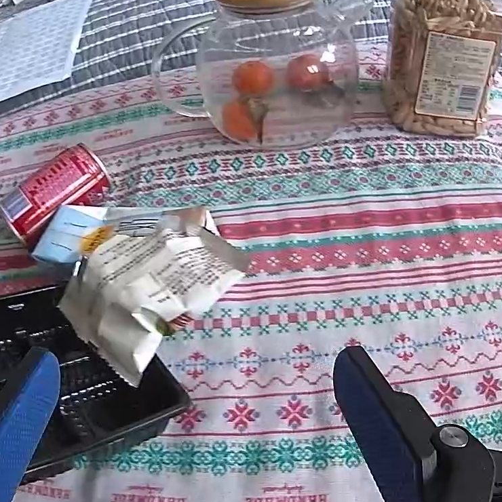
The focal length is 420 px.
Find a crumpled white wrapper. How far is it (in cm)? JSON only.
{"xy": [148, 288], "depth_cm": 21.4}
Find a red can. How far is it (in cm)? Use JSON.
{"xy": [56, 190], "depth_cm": 29.9}
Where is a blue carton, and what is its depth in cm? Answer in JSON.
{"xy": [73, 234], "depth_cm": 27.9}
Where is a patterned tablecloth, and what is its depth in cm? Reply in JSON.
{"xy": [399, 254], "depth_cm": 24.7}
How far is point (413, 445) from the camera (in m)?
0.07
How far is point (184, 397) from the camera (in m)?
0.20
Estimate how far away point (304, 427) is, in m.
0.20
